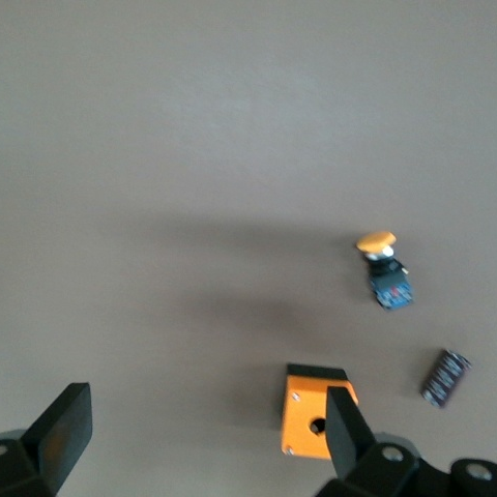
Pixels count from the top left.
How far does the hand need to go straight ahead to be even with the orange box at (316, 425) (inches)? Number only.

10.0

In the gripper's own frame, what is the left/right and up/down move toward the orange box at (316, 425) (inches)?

right: 3.8, then down: 6.4

